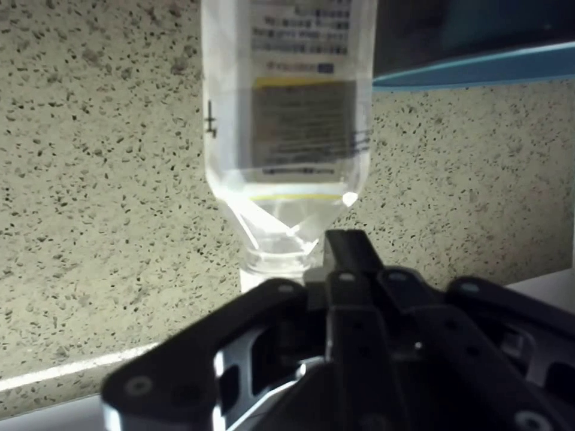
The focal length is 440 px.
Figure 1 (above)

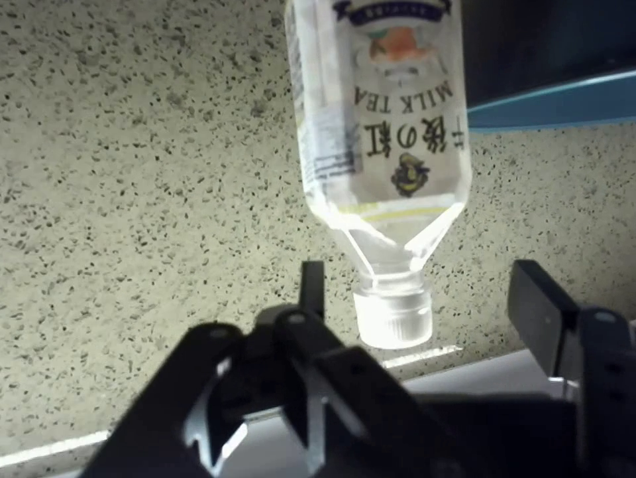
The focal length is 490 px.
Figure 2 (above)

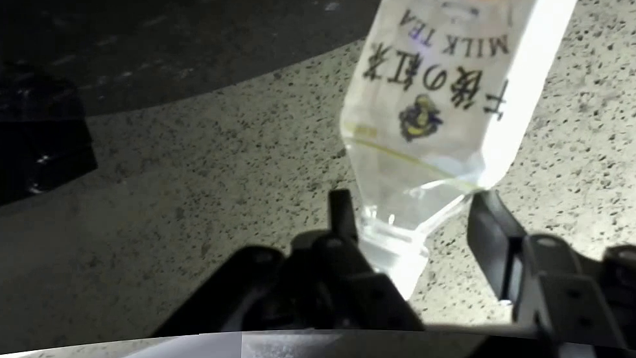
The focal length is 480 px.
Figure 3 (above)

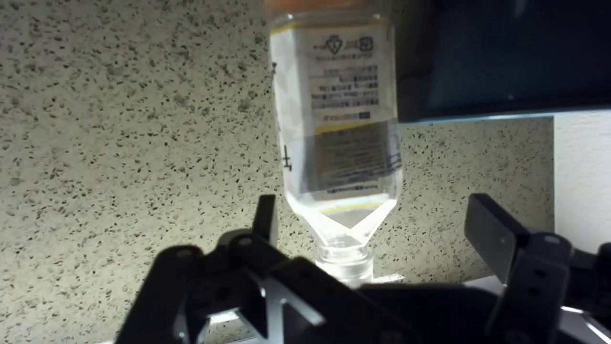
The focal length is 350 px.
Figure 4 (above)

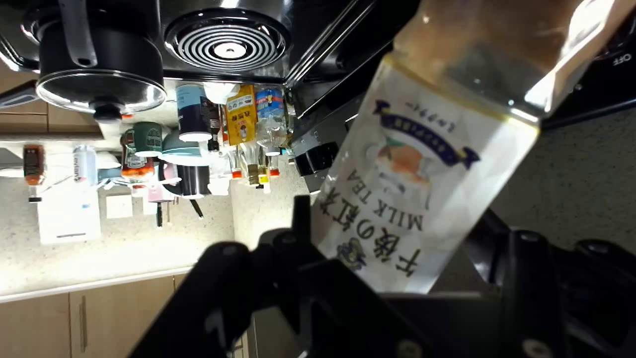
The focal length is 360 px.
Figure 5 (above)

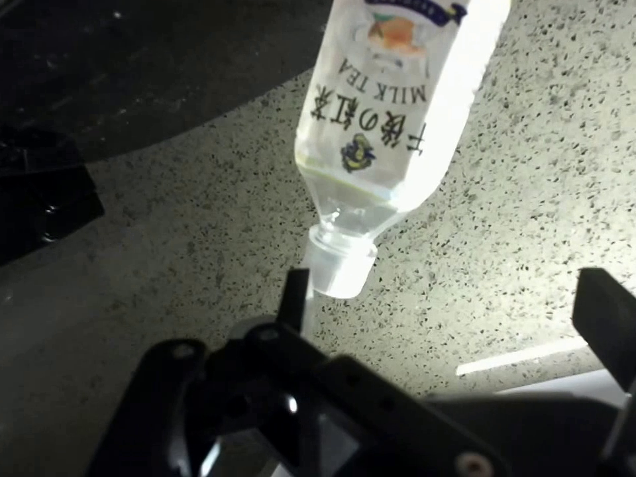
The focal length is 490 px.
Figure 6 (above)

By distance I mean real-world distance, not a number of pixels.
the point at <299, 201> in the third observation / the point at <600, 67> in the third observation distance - 22 cm.
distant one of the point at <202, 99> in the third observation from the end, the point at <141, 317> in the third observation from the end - The point at <202, 99> in the third observation from the end.
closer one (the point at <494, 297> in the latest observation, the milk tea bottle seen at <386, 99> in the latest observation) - The milk tea bottle seen at <386, 99> in the latest observation.
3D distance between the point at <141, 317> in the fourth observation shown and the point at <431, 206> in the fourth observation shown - 33 cm.
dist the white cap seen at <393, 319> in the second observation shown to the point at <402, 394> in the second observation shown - 9 cm.
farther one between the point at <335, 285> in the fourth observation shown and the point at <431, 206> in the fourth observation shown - The point at <431, 206> in the fourth observation shown.
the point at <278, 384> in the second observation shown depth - 12 cm.
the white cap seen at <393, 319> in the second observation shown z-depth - 18 cm.
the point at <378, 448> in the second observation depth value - 7 cm.
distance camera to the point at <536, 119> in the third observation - 30 cm.
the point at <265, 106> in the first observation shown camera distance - 13 cm.
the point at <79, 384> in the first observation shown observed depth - 28 cm.
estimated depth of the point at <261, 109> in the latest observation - 38 cm.
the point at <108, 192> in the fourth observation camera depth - 27 cm.
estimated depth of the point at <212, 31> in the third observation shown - 22 cm.
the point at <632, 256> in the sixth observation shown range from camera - 32 cm.
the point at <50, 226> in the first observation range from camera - 26 cm.
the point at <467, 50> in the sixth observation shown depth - 16 cm.
